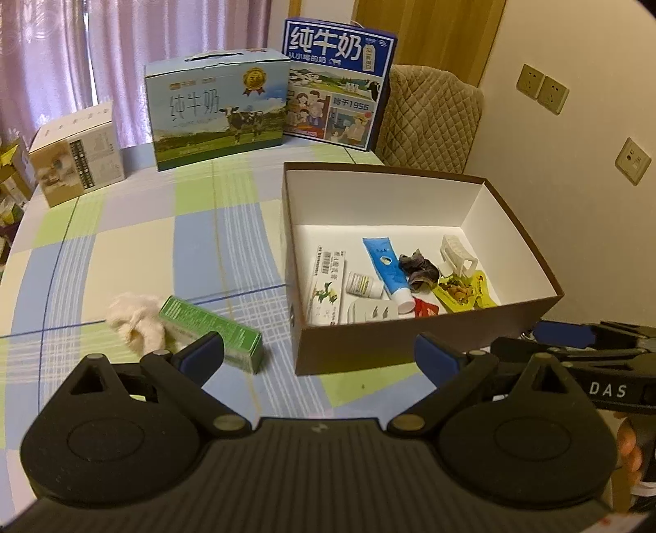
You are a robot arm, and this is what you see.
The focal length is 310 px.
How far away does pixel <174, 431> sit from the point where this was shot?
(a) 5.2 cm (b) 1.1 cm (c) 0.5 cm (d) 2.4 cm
a

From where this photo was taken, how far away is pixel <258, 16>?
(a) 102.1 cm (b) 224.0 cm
a

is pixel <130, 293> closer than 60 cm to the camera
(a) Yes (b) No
a

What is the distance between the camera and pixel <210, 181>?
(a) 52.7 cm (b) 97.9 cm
a

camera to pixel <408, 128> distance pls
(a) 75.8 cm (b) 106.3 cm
a

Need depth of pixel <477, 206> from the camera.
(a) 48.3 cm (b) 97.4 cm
a

